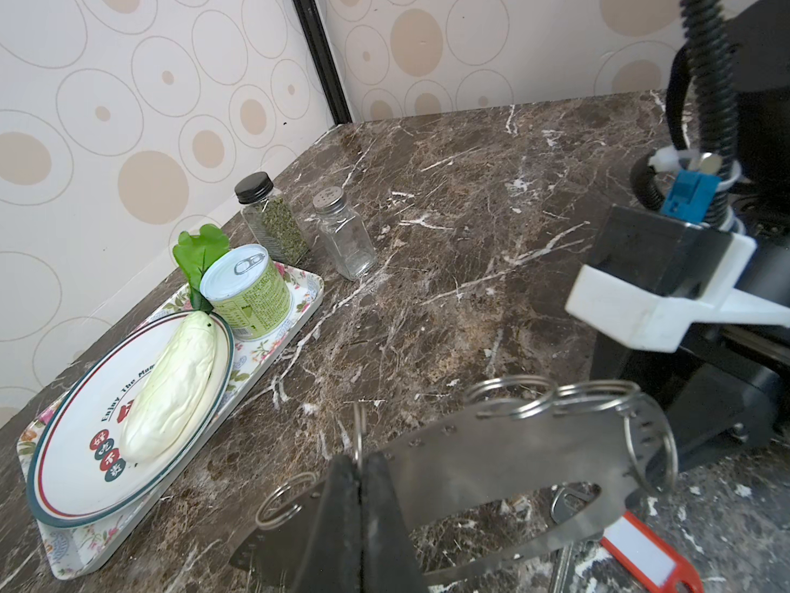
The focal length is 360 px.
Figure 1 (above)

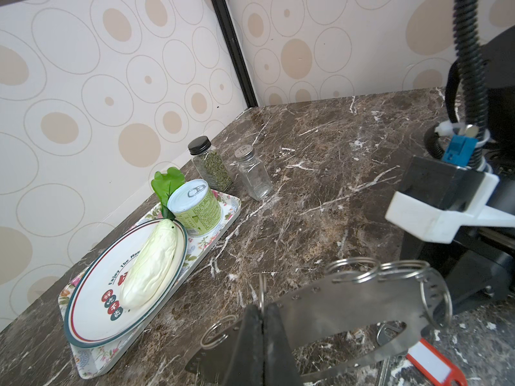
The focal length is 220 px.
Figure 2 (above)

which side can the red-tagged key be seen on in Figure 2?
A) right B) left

A

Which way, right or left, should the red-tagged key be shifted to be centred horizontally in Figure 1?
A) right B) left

B

